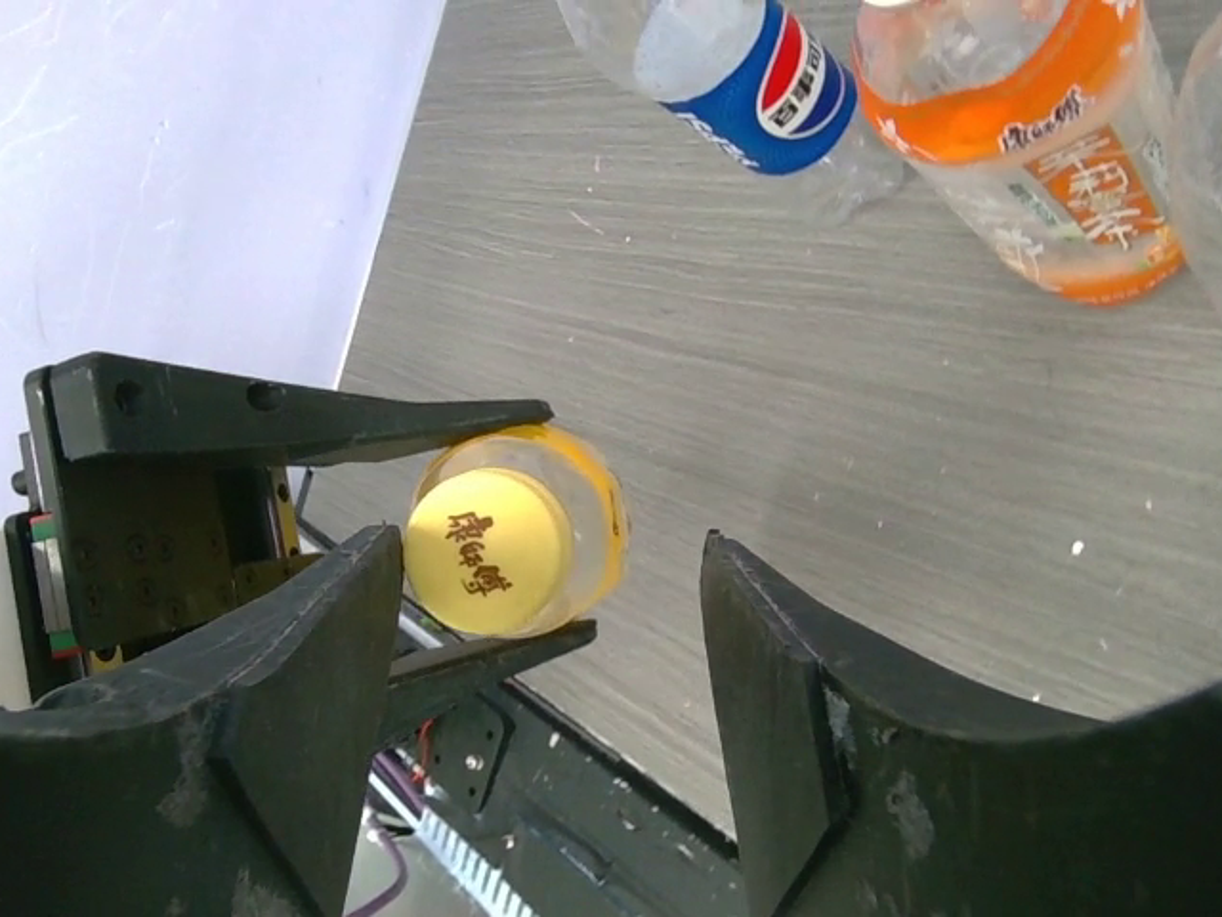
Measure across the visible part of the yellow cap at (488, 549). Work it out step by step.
True size ≈ 3.4 cm
Edge pixels: (488, 469), (488, 635)
Size in pixels = 635 − 469 = 166 px
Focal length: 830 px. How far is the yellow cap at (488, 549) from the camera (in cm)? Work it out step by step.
Depth = focal length × true size / size in pixels = 830 × 3.4 / 166 = 17.0 cm
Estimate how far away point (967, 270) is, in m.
0.37
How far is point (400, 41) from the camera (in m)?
0.77
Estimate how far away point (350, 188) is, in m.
0.77
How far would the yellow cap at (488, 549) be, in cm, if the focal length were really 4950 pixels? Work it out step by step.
Depth = focal length × true size / size in pixels = 4950 × 3.4 / 166 = 101.4 cm
